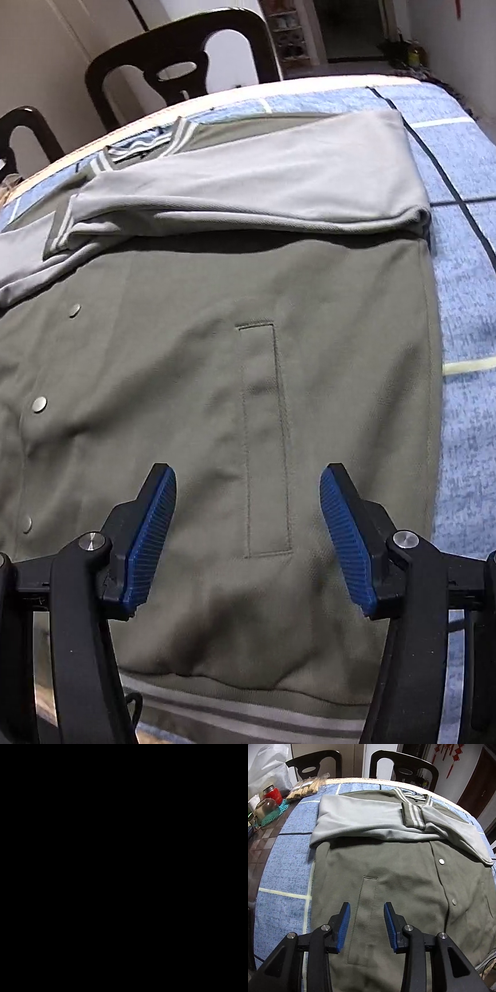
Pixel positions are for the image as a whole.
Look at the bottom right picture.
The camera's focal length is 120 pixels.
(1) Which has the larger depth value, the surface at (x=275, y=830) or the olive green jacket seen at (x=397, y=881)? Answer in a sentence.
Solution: For the surface at (x=275, y=830) versus the olive green jacket seen at (x=397, y=881), the deeper object is the surface at (x=275, y=830).
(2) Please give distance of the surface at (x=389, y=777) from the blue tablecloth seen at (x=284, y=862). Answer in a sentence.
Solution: The estimated distance from the blue tablecloth seen at (x=284, y=862) to the surface at (x=389, y=777) is 2010 millimetres.
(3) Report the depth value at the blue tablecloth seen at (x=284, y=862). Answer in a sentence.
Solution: The blue tablecloth seen at (x=284, y=862) is at a depth of 205 millimetres.
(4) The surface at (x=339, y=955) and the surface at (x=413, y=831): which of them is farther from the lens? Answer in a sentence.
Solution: Of the pair the surface at (x=339, y=955) and the surface at (x=413, y=831), the one farther out is the surface at (x=413, y=831).
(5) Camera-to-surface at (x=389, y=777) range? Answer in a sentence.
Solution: Along the camera's viewing axis, the surface at (x=389, y=777) is 1481 millimetres out.
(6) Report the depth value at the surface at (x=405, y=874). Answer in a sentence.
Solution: From the look of it, the surface at (x=405, y=874) is 209 millimetres from the camera.
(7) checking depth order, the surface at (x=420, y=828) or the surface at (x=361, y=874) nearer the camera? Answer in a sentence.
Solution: Looking at the surface at (x=420, y=828) and the surface at (x=361, y=874), the camera sits closer to the surface at (x=361, y=874).
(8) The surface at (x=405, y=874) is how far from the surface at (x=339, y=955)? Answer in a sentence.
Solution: Taking depth into account, the surface at (x=339, y=955) and the surface at (x=405, y=874) are 179 millimetres apart.
